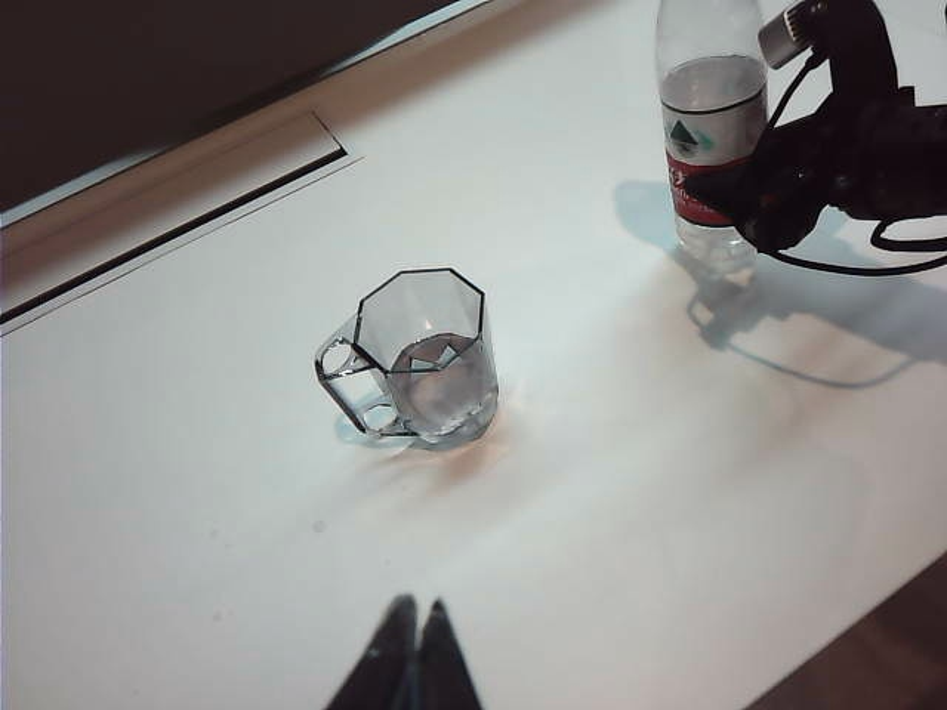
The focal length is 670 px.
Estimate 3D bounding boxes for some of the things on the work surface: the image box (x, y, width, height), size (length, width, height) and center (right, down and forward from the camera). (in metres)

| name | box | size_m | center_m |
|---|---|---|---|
| clear glass mug | [315, 268, 184, 176] | [0.149, 0.081, 0.104] | [-0.055, 0.006, 0.441] |

